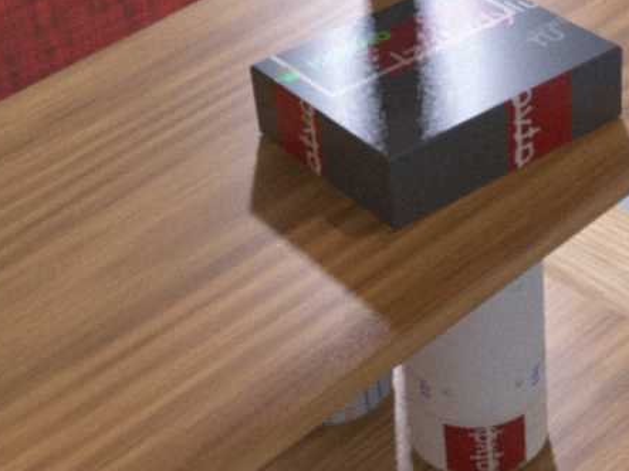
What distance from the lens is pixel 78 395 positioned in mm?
391

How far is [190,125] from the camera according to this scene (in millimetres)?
492

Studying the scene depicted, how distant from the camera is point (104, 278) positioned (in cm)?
43.0

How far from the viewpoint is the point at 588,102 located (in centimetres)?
45.5

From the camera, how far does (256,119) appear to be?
49.0cm

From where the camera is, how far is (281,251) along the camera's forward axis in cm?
43.1
